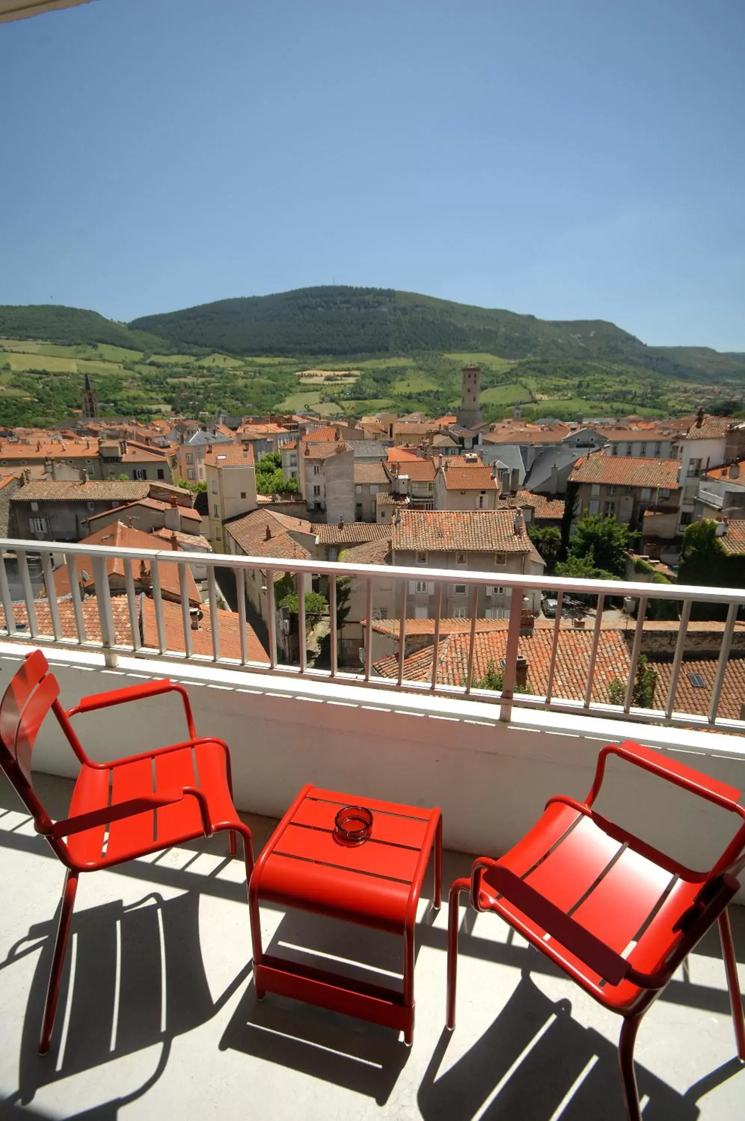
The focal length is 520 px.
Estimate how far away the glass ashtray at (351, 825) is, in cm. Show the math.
Opposite edges: (353, 805), (353, 845)
Physical size ≈ 13.0 cm
Size in pixels = 845 − 805 = 40 px
Distance = focal length × physical size / size in pixels = 520 × 13.0 / 40 = 169.0 cm
